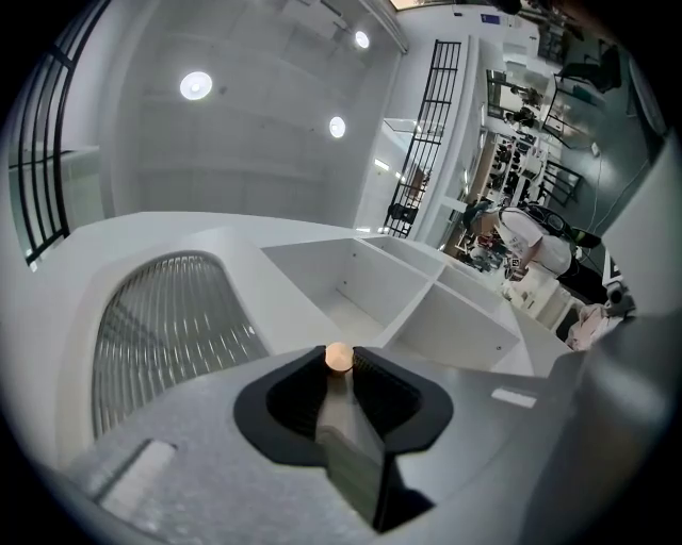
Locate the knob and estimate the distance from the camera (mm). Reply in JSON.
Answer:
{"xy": [340, 359], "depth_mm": 106}

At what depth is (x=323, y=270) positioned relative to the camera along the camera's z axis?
1.828 feet

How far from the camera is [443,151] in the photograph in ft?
10.06

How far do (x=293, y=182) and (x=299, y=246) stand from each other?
484.3 cm

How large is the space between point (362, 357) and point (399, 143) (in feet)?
23.30

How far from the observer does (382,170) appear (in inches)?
200.51

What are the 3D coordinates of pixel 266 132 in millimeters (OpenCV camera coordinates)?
(-1844, -3503, 3099)

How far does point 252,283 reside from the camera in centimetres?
15.6

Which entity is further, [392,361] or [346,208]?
[346,208]

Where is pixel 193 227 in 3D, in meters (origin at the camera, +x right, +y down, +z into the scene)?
(-1.074, -0.321, 0.915)

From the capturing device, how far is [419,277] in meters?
0.45

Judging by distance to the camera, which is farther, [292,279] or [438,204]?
[438,204]

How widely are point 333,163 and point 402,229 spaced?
3.09 m

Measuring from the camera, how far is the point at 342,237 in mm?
557

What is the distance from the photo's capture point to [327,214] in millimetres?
5711

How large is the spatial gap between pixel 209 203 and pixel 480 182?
8020 mm

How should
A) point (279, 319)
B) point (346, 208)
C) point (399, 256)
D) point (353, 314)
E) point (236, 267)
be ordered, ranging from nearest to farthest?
point (279, 319), point (236, 267), point (353, 314), point (399, 256), point (346, 208)

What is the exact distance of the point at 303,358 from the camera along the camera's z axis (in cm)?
9.0
